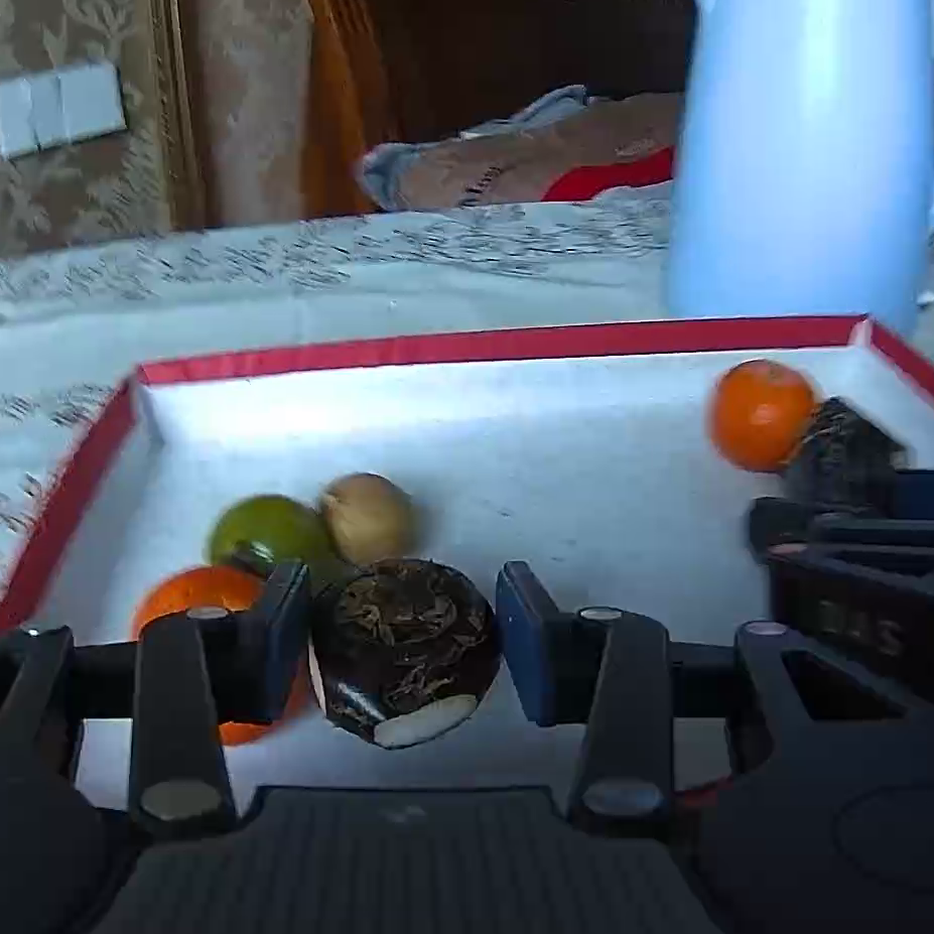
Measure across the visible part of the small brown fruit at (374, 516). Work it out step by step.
Physical size ~ 2.8 cm
Endpoints: (326, 526), (416, 508)
Size in pixels = sqrt((416 - 326)**2 + (526 - 508)**2) = 92 px
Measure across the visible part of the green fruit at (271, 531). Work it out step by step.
Physical size ~ 3.3 cm
Endpoints: (207, 544), (323, 522)
Size in pixels = sqrt((323 - 207)**2 + (544 - 522)**2) = 118 px
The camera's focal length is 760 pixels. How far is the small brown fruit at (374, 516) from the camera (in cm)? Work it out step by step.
Distance = focal length * physical size / size in pixels = 760 * 2.8 / 92 = 23.1 cm
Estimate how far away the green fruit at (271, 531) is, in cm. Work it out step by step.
Distance = focal length * physical size / size in pixels = 760 * 3.3 / 118 = 21.3 cm
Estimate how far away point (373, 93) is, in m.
1.124
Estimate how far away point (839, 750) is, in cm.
6.0
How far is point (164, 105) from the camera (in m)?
0.946
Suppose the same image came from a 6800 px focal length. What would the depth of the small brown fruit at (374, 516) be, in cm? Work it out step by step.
Distance = focal length * physical size / size in pixels = 6800 * 2.8 / 92 = 207.0 cm
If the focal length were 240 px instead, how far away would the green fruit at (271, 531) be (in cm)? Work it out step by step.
Distance = focal length * physical size / size in pixels = 240 * 3.3 / 118 = 6.7 cm
